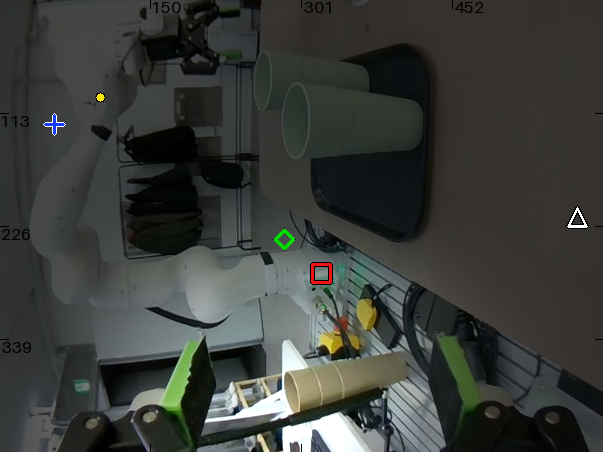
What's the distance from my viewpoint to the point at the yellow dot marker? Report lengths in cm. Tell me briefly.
Depth: 60 centimeters.
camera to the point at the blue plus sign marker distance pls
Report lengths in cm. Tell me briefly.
376 centimeters from the camera.
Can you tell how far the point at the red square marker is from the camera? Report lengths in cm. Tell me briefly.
101 centimeters, roughly.
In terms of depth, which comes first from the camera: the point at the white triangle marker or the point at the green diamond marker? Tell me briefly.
It looks like the point at the white triangle marker is nearer.
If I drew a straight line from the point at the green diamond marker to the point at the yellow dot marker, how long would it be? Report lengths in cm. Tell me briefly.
roughly 294 centimeters
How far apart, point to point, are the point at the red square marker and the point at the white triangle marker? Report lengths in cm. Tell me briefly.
roughly 76 centimeters
